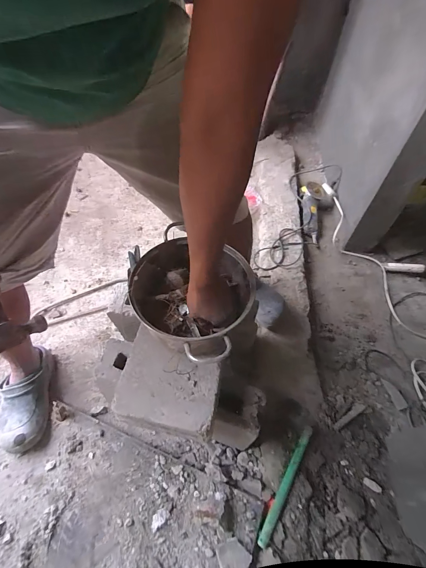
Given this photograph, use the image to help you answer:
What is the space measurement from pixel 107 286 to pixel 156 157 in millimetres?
628

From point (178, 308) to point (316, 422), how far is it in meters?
0.510

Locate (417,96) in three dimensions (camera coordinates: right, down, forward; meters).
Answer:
(0.570, -0.523, 0.799)

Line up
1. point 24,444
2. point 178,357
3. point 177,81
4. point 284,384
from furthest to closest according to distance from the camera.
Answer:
point 284,384, point 24,444, point 178,357, point 177,81

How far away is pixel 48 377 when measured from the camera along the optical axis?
0.802m

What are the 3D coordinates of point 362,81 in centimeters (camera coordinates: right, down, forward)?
(62.5, -84.2, 119.5)

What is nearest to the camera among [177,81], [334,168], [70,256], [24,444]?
[177,81]

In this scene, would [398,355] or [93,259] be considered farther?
[93,259]

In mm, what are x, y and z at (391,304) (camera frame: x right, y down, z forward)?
(657, 76, 1057)

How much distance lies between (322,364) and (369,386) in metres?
0.144

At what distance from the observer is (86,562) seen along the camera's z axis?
22.79 inches

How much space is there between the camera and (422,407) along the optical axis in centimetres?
83.2

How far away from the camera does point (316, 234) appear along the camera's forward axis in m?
1.221

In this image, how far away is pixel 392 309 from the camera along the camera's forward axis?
104.6 cm

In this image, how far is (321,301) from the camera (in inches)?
41.86

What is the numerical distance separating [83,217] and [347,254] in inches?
43.76

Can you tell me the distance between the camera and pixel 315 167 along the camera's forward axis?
156.8 cm

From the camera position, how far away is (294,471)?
0.673 m

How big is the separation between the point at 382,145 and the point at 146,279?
924 millimetres

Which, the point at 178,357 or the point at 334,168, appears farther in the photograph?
the point at 334,168

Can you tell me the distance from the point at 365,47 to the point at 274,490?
166.4 cm

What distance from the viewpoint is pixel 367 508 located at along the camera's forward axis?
0.689 m

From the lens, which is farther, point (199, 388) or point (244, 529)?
point (244, 529)
